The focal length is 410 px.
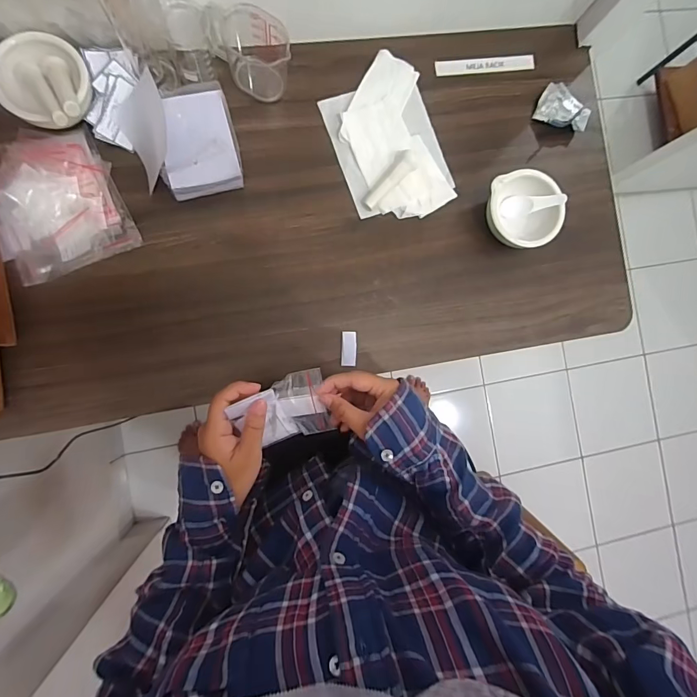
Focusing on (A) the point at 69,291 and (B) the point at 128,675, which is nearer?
(B) the point at 128,675

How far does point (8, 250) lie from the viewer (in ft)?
1.525

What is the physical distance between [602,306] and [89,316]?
67.7 centimetres

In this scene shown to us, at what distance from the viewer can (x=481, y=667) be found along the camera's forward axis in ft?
0.751

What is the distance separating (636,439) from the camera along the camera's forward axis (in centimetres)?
149.1

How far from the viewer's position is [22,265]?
1.536 ft

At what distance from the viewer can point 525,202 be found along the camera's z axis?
544 mm

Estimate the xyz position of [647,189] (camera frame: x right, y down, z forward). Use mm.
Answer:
(980, -523, 1332)

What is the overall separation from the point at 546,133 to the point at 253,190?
0.424 meters

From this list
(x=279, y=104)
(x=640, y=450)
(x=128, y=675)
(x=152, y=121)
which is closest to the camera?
(x=128, y=675)

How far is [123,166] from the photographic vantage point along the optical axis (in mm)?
493

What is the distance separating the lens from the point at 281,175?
53.5cm

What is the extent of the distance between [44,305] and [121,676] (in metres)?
0.388

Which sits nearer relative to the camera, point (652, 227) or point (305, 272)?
point (305, 272)

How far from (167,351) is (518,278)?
1.593 ft

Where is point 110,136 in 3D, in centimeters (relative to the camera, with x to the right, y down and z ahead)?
(-29.1, -25.8, 49.5)

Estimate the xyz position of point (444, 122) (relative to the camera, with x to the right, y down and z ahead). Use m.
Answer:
(0.134, -0.315, 0.564)

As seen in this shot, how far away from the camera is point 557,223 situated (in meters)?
0.533

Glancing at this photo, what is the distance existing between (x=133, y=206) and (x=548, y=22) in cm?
61.8

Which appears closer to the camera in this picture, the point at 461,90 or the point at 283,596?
the point at 283,596

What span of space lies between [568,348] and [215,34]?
59.56 inches

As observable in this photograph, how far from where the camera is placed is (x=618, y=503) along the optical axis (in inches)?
61.16

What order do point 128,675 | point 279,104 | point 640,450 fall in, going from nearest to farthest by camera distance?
point 128,675
point 279,104
point 640,450
